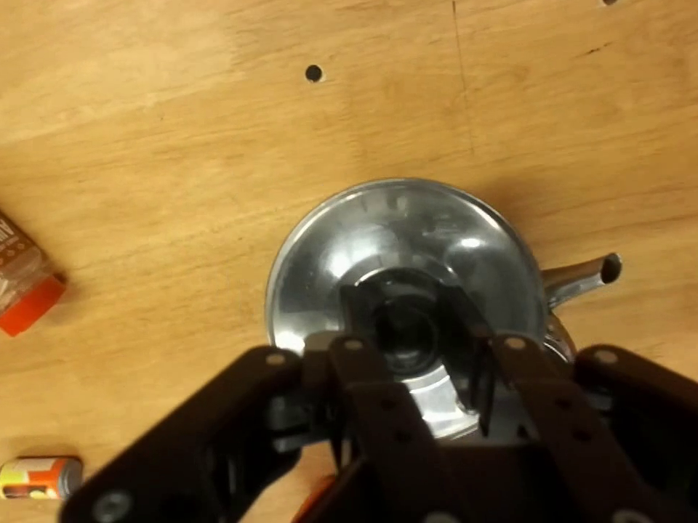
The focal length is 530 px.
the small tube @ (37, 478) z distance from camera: 15.0 inches
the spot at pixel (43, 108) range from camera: 11.8 inches
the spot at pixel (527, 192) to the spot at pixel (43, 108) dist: 11.4 inches
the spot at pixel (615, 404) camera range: 4.7 inches
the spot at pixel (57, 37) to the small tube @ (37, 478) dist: 12.1 inches
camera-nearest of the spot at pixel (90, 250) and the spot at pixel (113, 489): the spot at pixel (113, 489)
